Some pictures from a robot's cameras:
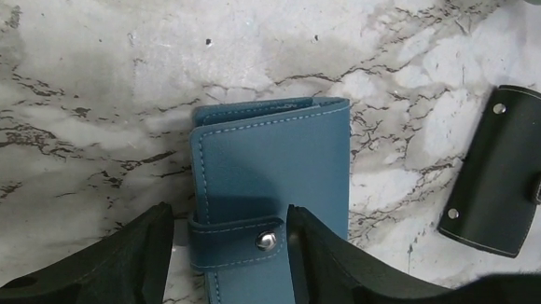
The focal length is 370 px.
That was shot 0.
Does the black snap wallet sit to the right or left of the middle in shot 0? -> right
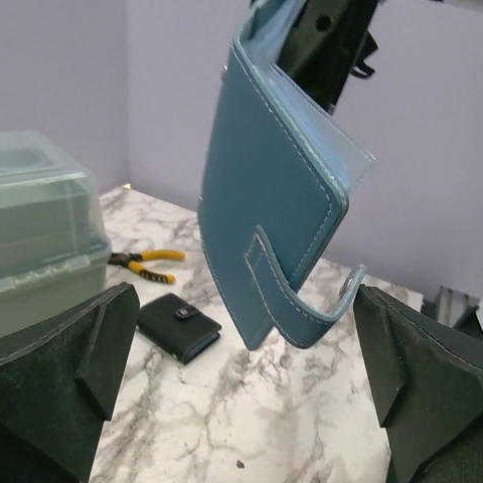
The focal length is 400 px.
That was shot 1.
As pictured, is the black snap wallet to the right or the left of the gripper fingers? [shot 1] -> left
